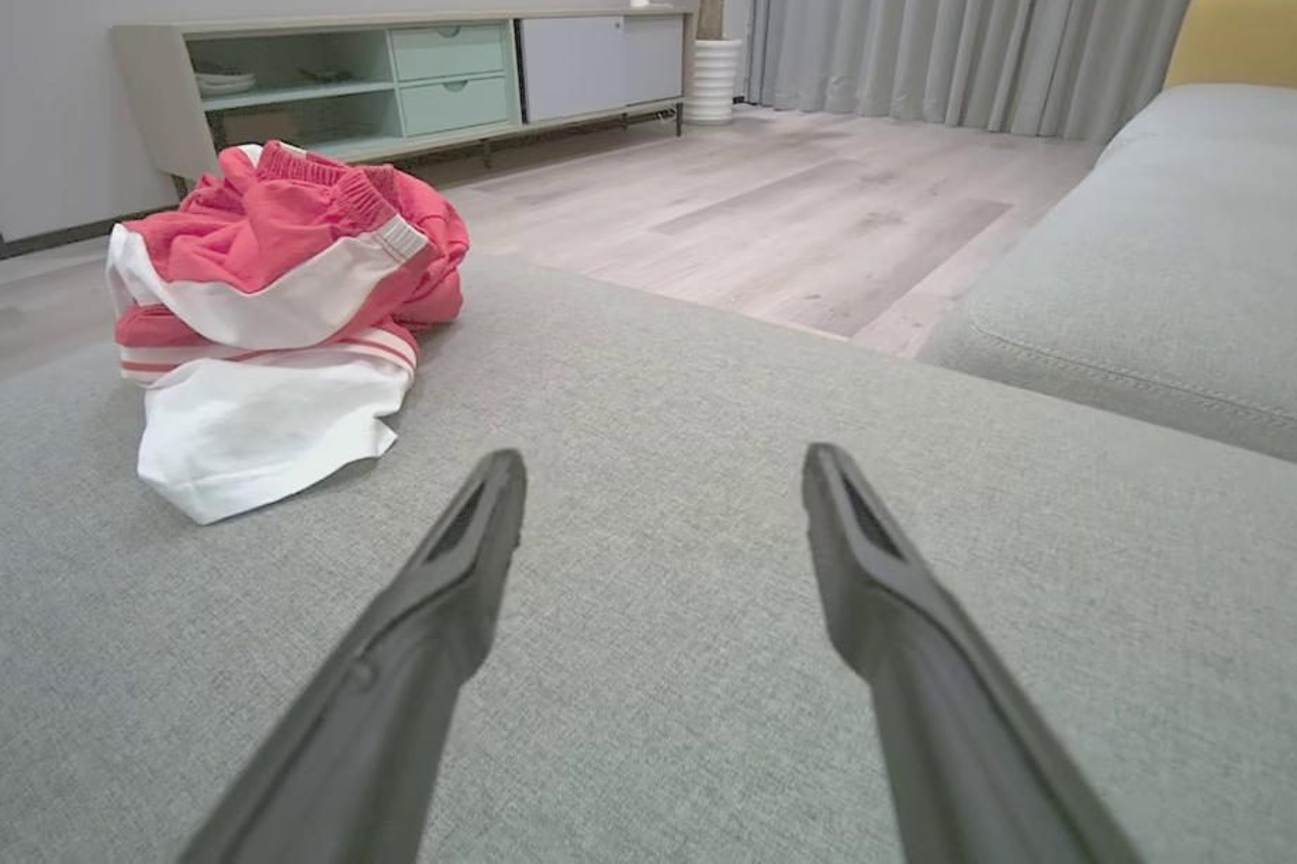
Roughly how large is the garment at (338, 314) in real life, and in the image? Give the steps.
Real size ≈ 16.6 cm
Endpoints: (121, 351), (461, 294)
Size in pixels = √((461 - 121)² + (351 - 294)²) = 345 px
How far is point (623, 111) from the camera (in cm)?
273.6
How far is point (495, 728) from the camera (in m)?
0.193
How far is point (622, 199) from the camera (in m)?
2.175
